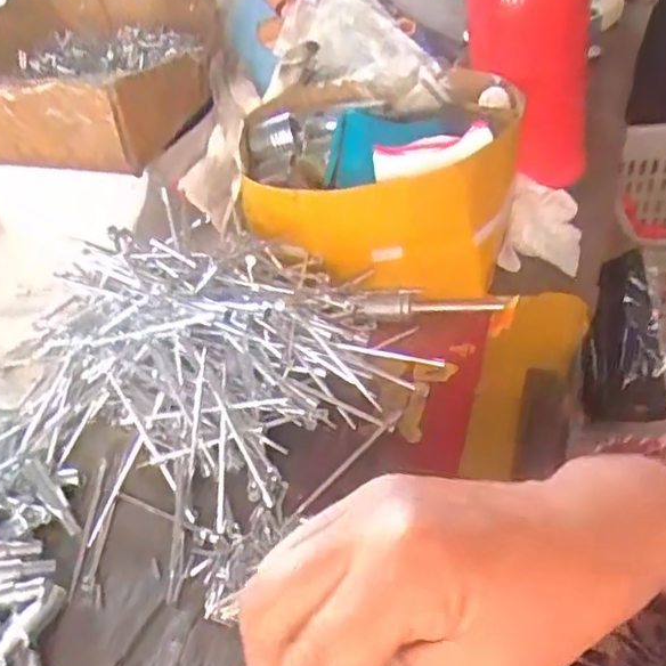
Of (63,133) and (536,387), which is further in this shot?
(63,133)

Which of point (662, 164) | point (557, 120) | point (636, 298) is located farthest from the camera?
point (662, 164)

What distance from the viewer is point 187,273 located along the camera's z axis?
1.392 feet

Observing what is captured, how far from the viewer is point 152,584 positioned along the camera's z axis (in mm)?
348

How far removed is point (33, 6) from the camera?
614 millimetres

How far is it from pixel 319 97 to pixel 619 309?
643mm

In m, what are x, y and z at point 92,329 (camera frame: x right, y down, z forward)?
(-0.133, -0.001, 0.413)

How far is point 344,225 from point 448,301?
80 mm

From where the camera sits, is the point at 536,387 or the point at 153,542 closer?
the point at 153,542

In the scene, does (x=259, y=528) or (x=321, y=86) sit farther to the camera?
(x=321, y=86)

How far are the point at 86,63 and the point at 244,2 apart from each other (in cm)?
14.7

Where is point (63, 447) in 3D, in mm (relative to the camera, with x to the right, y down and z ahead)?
(-160, 69, 434)

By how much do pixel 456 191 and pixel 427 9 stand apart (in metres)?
0.34

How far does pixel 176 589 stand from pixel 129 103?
294 mm

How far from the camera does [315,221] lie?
44.2cm

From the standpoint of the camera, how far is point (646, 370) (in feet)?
3.12

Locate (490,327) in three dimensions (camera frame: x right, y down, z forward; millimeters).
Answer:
(98, -3, 444)

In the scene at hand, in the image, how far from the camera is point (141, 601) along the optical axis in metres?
0.34

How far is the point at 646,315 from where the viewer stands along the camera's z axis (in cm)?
99.6

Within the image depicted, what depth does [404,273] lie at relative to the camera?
457 mm

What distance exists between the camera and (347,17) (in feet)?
1.69

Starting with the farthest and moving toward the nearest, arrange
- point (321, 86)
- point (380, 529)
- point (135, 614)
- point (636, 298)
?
point (636, 298) > point (321, 86) > point (135, 614) > point (380, 529)

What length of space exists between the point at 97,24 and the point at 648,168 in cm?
101.1
